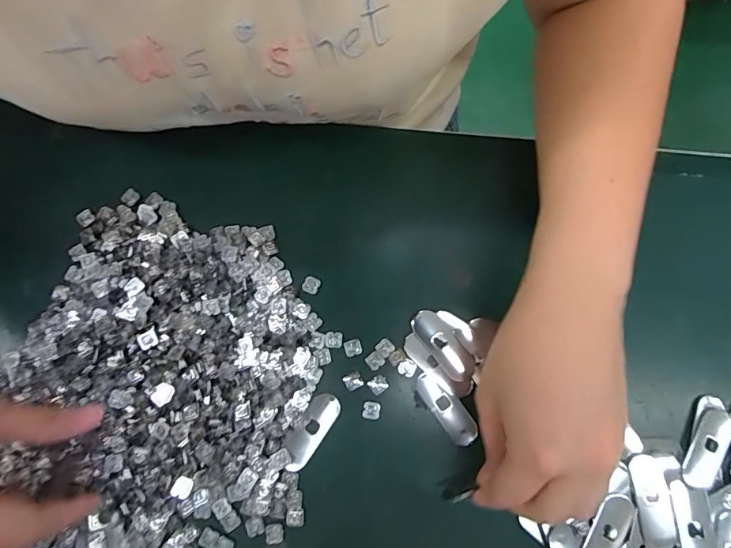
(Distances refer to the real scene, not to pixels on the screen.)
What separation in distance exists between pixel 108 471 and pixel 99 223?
15.6 centimetres

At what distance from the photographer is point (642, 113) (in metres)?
0.237

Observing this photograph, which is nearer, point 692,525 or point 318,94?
point 318,94

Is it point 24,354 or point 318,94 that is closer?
point 318,94

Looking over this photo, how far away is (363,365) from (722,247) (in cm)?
25.7

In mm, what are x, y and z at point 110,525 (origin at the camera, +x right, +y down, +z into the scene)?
(-148, 147, 269)

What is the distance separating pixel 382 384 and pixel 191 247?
0.503 ft

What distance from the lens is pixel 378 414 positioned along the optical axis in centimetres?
28.1

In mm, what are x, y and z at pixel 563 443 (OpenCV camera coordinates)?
(85, 72, 187)

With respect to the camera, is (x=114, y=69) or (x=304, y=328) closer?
(x=114, y=69)

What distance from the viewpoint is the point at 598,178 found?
22.2cm

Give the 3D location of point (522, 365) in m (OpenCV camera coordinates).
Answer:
(0.074, 0.043, 0.208)

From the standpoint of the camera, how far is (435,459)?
0.912ft

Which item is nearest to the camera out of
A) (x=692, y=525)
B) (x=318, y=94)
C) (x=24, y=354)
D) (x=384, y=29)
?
(x=384, y=29)

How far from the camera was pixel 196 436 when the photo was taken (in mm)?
273

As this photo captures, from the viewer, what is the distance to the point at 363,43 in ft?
0.663

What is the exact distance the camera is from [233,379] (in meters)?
0.282

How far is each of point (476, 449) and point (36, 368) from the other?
0.275 metres

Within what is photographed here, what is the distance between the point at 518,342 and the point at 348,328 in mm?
115

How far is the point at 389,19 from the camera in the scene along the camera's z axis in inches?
7.71

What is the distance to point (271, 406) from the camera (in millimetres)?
280

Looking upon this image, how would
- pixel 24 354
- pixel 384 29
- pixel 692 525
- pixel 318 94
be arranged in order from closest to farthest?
pixel 384 29 → pixel 318 94 → pixel 692 525 → pixel 24 354

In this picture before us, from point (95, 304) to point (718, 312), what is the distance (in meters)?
0.406
